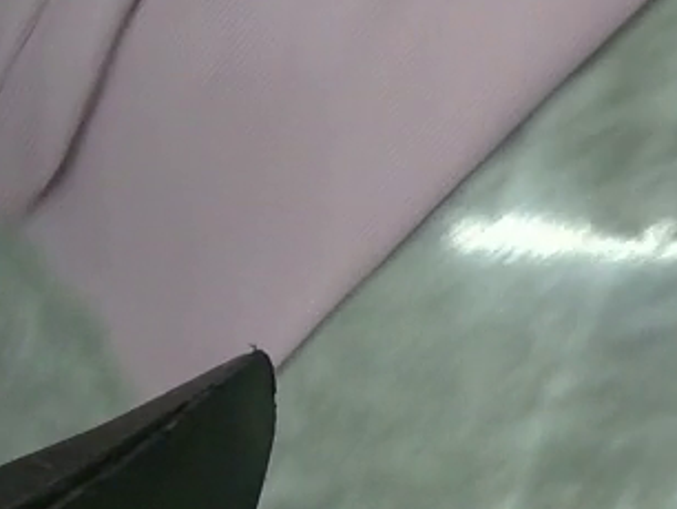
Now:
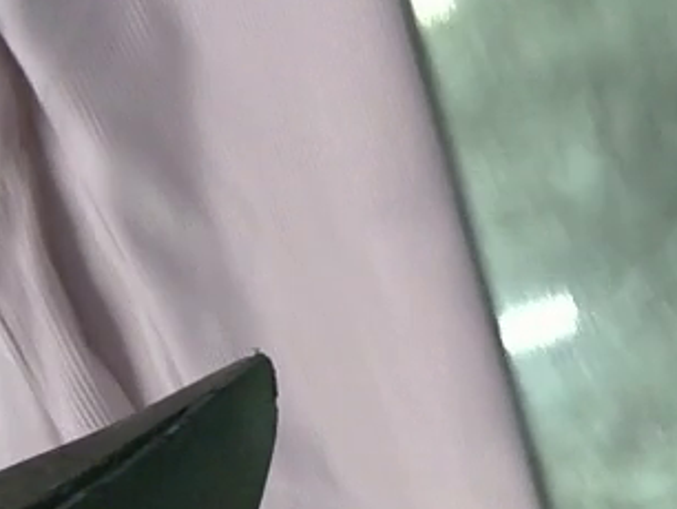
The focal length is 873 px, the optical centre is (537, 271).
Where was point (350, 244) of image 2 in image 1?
out of view
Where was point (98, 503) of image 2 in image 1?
on the gripper
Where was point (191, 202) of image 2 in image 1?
out of view
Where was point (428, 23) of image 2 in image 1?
out of view
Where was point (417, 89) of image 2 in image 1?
out of view
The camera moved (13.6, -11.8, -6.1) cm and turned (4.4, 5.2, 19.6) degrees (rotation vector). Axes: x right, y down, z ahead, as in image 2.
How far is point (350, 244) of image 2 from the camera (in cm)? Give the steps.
In image 1: out of view, so can't triangulate
Estimated depth ≈ 22.0 cm
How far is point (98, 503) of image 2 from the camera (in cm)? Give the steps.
In image 1: it moves with the camera, so can't triangulate
Estimated depth ≈ 9.1 cm
